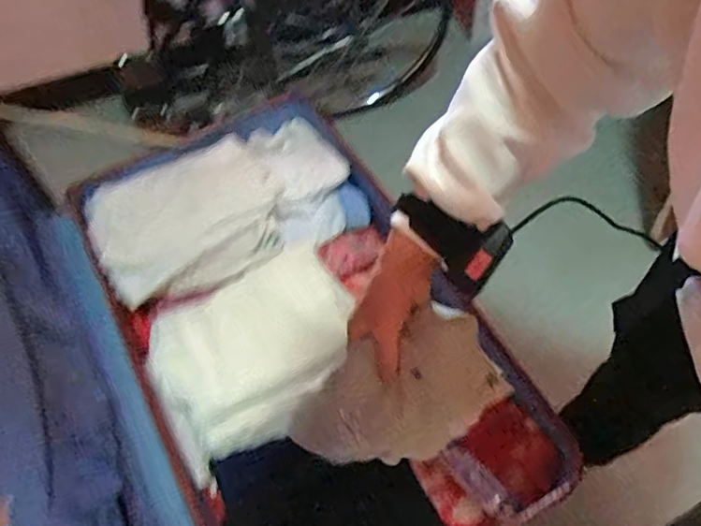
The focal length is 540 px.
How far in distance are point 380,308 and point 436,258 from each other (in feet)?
0.226

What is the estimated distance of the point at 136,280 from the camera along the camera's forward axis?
0.806 metres

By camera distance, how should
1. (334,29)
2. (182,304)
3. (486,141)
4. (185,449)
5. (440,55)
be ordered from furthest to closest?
(440,55)
(334,29)
(182,304)
(185,449)
(486,141)

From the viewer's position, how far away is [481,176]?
443 millimetres

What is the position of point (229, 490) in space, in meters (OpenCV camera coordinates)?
(-0.166, 0.313, 0.747)

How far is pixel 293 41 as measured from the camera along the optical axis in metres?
1.471

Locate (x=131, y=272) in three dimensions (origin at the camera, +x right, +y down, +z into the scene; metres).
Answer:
(-0.323, 0.014, 0.803)

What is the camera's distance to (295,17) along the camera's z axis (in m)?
1.419

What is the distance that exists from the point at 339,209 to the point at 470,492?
18.35 inches

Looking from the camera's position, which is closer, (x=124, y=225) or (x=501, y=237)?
(x=501, y=237)

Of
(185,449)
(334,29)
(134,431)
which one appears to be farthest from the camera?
(334,29)

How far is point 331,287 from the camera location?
33.88 inches

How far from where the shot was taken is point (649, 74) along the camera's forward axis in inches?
15.60

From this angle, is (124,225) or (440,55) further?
(440,55)

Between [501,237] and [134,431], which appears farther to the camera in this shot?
[134,431]

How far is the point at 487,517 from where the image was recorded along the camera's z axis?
0.706 m

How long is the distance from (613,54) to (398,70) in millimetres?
1553

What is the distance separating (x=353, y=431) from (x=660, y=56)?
1.314ft

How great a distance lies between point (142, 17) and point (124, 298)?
105.0cm

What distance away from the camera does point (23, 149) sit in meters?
0.759

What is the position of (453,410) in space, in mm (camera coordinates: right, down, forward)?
(93, 133, 490)

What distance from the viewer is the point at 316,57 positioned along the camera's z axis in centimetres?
156.8

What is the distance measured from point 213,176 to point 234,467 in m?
0.441
